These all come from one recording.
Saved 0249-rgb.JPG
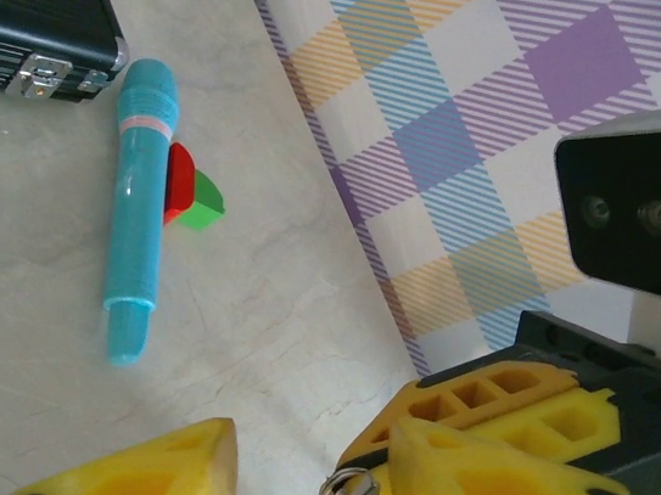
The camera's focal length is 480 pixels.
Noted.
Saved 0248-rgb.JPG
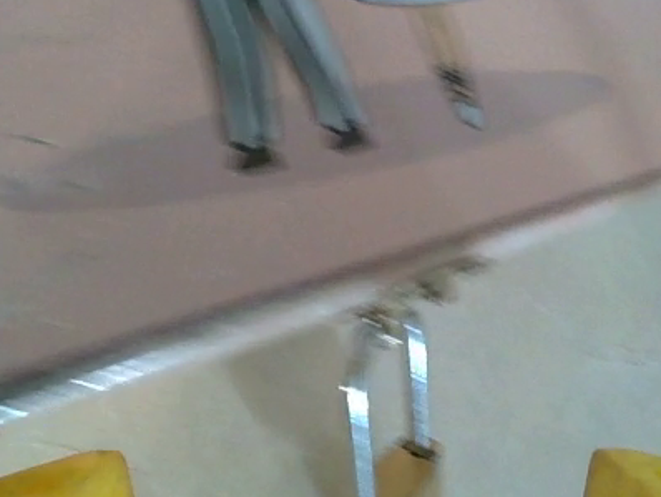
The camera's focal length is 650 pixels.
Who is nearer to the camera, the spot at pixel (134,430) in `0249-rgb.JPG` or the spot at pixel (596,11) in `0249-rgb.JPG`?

spot at pixel (134,430) in `0249-rgb.JPG`

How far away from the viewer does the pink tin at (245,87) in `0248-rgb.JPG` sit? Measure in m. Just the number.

0.086

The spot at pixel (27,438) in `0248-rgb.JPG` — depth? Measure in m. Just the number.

0.140

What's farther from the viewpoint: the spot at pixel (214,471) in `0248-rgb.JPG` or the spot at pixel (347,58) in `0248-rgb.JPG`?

spot at pixel (214,471) in `0248-rgb.JPG`

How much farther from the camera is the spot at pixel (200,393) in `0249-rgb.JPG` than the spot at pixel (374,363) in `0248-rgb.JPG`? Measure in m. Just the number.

0.150

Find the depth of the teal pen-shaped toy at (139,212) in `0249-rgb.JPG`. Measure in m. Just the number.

0.313

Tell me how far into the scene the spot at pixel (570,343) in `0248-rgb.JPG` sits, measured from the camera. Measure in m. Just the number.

0.215

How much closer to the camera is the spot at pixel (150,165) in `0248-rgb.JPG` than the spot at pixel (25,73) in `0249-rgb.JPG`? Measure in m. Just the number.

0.200

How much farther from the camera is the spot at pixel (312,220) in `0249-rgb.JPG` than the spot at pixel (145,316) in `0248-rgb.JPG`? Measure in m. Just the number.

0.468

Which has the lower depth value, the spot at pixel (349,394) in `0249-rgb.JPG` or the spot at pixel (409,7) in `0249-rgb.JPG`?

spot at pixel (349,394) in `0249-rgb.JPG`

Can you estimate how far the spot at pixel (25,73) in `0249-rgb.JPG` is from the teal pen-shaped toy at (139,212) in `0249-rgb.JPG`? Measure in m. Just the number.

0.104

